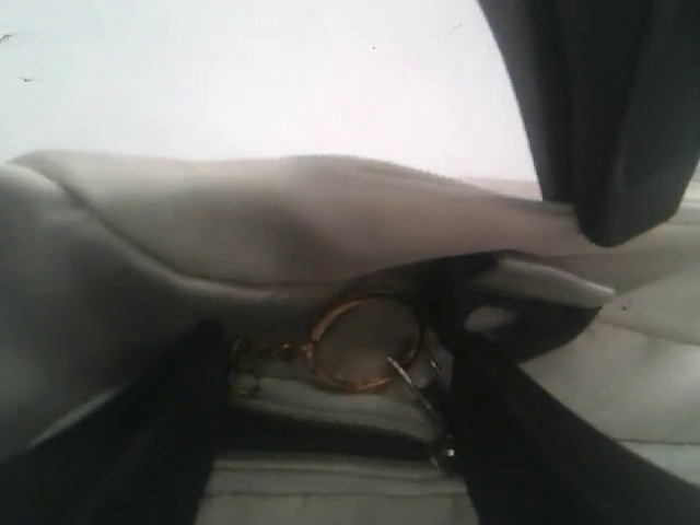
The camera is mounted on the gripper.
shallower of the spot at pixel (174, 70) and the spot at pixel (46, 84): The spot at pixel (46, 84)
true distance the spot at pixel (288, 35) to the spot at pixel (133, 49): 3 in
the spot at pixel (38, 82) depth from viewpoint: 9 in
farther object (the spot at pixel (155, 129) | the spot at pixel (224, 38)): The spot at pixel (224, 38)
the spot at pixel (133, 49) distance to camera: 10 in
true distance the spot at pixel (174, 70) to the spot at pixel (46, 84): 2 in
